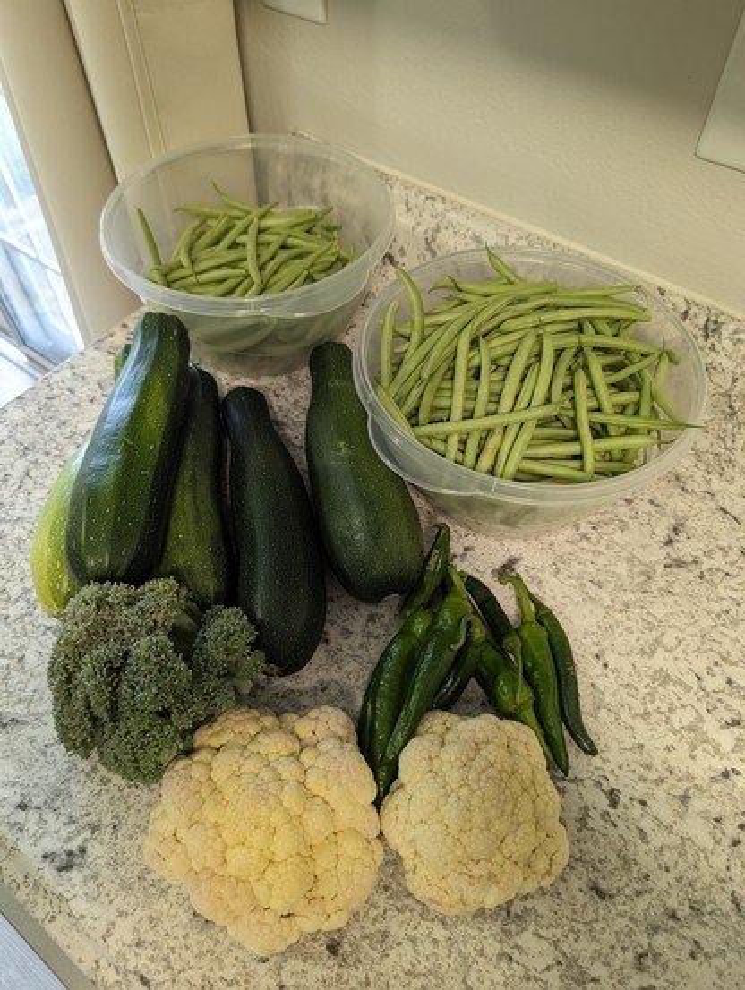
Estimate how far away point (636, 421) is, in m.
0.731
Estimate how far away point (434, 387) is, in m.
0.765
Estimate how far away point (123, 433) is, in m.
0.688
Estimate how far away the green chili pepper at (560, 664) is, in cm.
67.0
